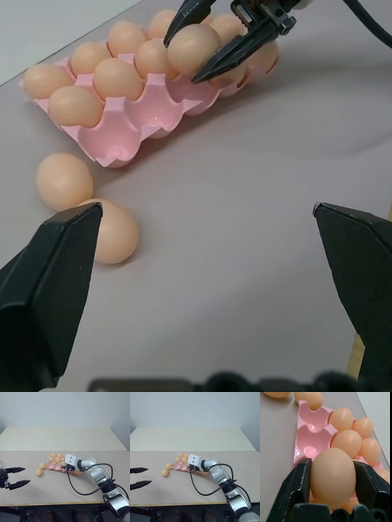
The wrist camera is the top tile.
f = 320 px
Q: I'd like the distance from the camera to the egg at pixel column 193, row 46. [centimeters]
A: 25.5 centimeters
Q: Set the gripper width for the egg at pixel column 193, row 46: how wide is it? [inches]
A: 1.7 inches
